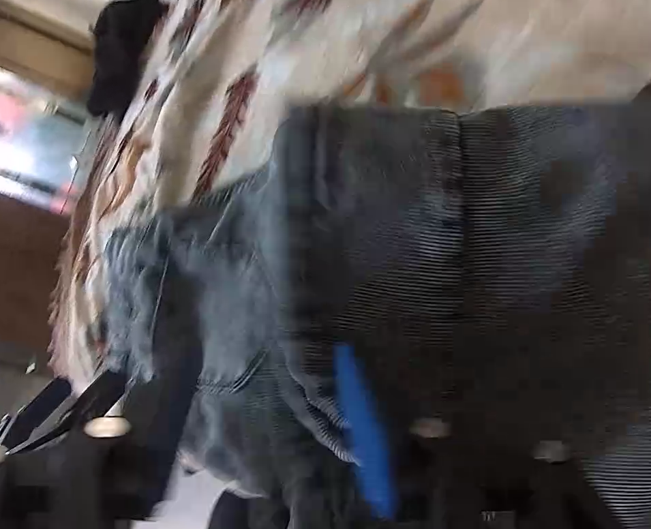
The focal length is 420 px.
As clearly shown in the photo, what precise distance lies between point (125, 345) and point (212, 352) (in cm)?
13.9

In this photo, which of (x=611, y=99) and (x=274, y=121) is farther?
(x=274, y=121)

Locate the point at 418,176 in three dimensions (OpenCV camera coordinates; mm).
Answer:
(40, -36, 170)

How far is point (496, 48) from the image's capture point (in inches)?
8.57

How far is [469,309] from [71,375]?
649 mm

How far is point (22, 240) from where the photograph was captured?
956 millimetres

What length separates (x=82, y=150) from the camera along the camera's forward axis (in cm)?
111.1

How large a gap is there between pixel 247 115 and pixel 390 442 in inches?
14.80

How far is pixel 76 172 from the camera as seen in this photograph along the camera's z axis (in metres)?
1.10

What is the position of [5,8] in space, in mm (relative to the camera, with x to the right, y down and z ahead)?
(-989, -815, 841)

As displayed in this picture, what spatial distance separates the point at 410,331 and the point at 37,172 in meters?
1.25

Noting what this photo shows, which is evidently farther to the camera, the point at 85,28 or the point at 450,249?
the point at 85,28

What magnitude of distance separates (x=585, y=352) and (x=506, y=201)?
71 mm

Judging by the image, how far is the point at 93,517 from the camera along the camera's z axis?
0.169 feet

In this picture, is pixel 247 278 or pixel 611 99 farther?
pixel 247 278

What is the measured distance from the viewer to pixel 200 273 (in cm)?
30.9

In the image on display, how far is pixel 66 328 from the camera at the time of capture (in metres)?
0.61

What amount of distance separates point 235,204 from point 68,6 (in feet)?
4.33

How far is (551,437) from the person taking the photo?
5.43 inches

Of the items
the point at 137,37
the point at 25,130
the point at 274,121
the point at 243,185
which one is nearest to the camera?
the point at 243,185

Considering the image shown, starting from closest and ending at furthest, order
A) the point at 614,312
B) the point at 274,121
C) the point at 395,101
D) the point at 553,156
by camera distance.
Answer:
the point at 614,312
the point at 553,156
the point at 395,101
the point at 274,121

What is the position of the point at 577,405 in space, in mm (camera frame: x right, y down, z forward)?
(100, 55, 135)

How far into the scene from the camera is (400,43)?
27.6cm
